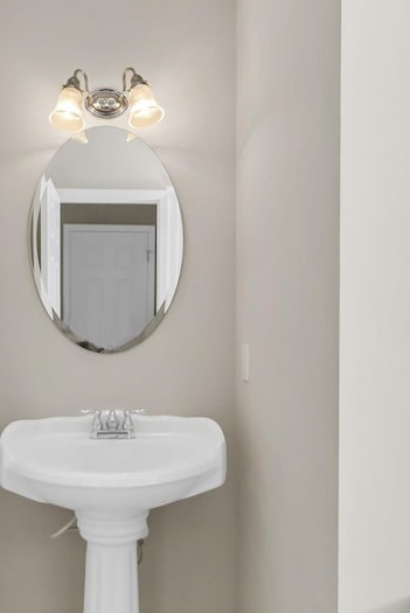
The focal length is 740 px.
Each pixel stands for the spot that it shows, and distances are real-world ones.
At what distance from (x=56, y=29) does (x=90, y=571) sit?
1.76 m

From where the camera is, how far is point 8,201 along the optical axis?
2.54 metres

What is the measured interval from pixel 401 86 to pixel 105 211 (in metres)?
1.35

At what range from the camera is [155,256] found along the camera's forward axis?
254 centimetres

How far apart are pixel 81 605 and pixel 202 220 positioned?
4.57 feet

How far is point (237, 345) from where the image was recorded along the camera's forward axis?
2518 mm

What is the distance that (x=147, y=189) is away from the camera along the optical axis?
8.33ft

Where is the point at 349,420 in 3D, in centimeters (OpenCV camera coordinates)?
(26, 21, 134)

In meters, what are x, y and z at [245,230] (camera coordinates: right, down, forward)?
(0.13, -0.24, 2.40)

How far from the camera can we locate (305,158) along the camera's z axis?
164 centimetres

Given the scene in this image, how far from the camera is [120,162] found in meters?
2.54

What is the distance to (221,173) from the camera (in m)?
2.59

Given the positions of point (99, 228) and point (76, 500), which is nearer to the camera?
point (76, 500)

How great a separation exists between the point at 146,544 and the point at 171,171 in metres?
1.29

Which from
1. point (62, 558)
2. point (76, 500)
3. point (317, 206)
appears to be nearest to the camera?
point (317, 206)

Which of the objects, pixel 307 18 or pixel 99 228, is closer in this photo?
pixel 307 18

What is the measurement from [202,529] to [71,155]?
1.34m

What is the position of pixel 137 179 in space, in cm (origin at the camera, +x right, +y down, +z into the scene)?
(-23, -42, 254)

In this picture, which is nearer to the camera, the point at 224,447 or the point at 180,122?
the point at 224,447

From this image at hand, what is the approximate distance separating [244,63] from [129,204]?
1.92ft

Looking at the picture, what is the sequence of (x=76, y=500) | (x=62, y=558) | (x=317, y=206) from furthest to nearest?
1. (x=62, y=558)
2. (x=76, y=500)
3. (x=317, y=206)

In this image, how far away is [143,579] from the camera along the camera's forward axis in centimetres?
252

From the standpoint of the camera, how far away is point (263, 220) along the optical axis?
211 centimetres
